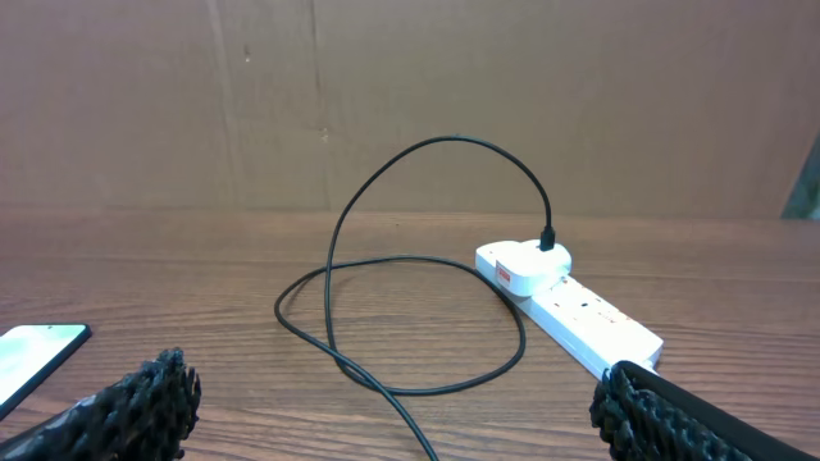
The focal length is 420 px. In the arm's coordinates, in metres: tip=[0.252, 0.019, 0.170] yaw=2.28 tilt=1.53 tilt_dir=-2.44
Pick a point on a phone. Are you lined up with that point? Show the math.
Phone: pixel (39, 346)
Where the gripper would land if it went straight down: below the image
Offset right in the image ≈ -0.332 m
Offset up in the image ≈ 0.211 m
Image right, in the arm's axes = (cos(yaw), sin(yaw)) = (cos(2.28), sin(2.28)) = (-0.651, 0.759)
Image up, in the arm's axes = (-sin(yaw), cos(yaw)) = (-0.759, -0.651)
Move = offset right · image right + offset up · image up = -0.332 · (-0.651, 0.759) + 0.211 · (-0.759, -0.651) = (0.056, -0.389) m
Goal = tip + move = (0.252, 0.019) + (0.056, -0.389) = (0.308, -0.370) m
Distance to move = √(0.056² + (-0.389)²) = 0.393 m
Lined up (within 0.02 m)? 0.393 ≥ 0.02, so no
